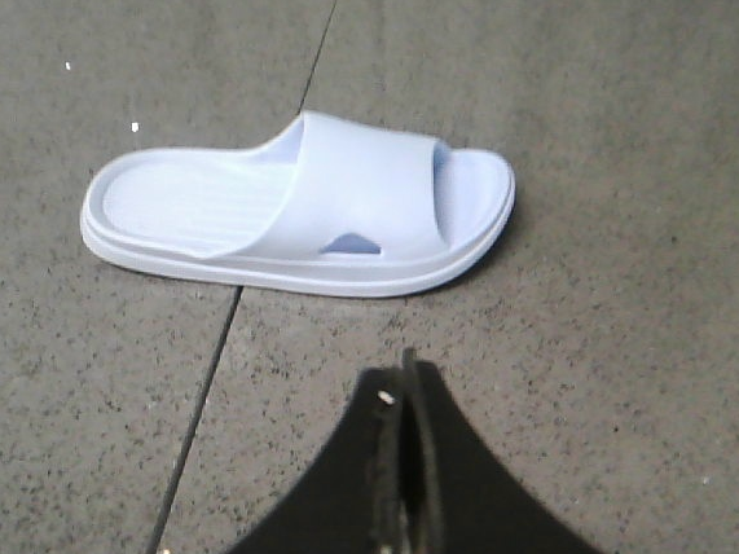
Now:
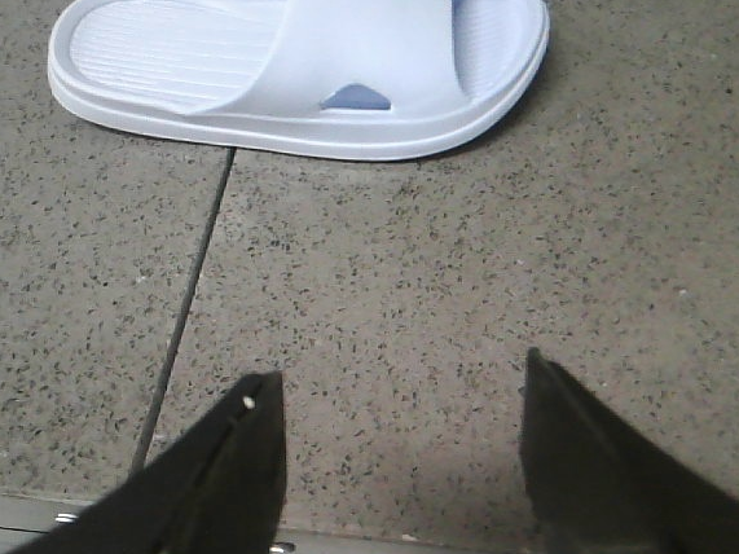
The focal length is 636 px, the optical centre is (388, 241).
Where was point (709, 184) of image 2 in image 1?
[661, 319]
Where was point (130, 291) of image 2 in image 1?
[141, 416]
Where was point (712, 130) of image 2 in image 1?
[661, 272]
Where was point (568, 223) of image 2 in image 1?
[539, 353]
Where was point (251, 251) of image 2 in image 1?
[254, 379]
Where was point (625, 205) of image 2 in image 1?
[589, 337]
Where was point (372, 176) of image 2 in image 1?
[363, 311]
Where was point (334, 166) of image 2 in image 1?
[330, 302]
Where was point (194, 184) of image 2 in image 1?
[204, 318]
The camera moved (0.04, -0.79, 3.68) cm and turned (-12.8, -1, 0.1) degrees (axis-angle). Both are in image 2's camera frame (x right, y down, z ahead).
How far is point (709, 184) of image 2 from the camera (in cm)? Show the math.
Same point in image 1: (661, 319)
Lens distortion: small
Without the rotation = (661, 319) rotated by (12.8, 1, -0.1) degrees = (674, 176)
Shift in x = 674 − 709 = -35 px
Pixels from centre = 674 − 388 = 286 px
Depth = (focal length × move right − pixels from centre × move ahead) / shift = (636 × 0.04 − 286 × 3.68) / (-35) = (25.44 − 1052.48) / (-35) = -1027.04 / (-35) = 29.3 cm
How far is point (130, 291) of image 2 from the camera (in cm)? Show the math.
Same point in image 1: (141, 416)
Lens distortion: small
Without the rotation = (141, 416) rotated by (12.8, 1, -0.1) degrees = (162, 269)
Shift in x = 162 − 130 = 32 px
Pixels from centre = 162 − 388 = -226 px
Depth = (focal length × move right − pixels from centre × move ahead) / shift = (636 × 0.04 − (-226) × 3.68) / 32 = (25.44 − (-831.68)) / 32 = 857.12 / 32 = 26.8 cm
